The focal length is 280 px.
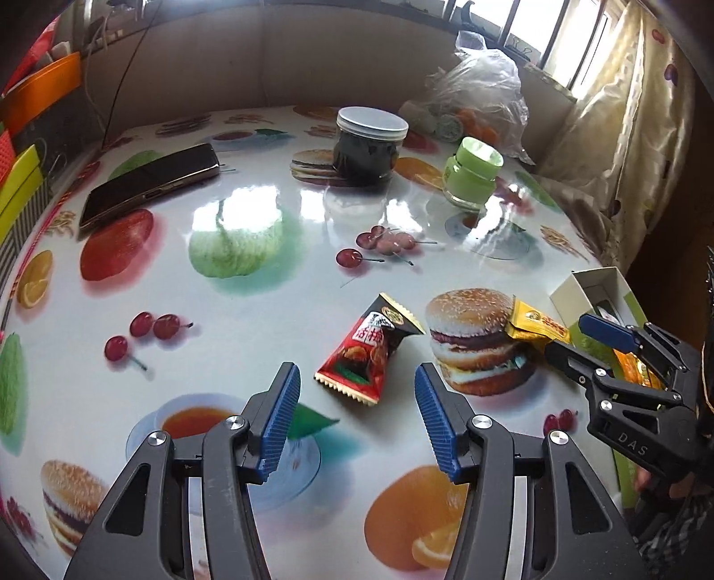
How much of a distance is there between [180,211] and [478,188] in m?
0.28

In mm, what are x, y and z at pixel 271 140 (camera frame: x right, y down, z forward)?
(-100, -191, 278)

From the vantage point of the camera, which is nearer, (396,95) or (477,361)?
(477,361)

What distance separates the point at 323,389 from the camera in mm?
139

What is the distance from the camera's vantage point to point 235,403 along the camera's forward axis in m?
0.13

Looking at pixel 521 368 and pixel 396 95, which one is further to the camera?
pixel 396 95

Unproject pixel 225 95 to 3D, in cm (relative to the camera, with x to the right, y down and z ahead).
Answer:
(-21.8, -34.4, 32.9)

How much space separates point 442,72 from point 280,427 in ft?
1.58

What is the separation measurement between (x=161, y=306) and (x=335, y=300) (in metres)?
0.12

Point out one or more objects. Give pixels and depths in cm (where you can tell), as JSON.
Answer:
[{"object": "white lid", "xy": [372, 121], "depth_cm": 21.7}, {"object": "clear plastic bag", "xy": [479, 93]}, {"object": "red-and-black triangular snack packet", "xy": [370, 353], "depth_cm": 13.4}, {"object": "small green jar", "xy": [471, 176], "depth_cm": 23.3}, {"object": "phone", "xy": [150, 185], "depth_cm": 19.4}]

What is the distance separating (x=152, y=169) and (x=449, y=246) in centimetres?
30.8

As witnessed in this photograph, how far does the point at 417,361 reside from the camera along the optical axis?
158mm

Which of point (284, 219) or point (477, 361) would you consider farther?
point (284, 219)

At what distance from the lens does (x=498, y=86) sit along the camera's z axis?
27.7 cm

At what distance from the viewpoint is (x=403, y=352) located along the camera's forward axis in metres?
0.16

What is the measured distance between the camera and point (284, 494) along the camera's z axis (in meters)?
0.10

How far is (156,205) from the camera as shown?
7.57 inches

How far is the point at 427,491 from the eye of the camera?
115 millimetres
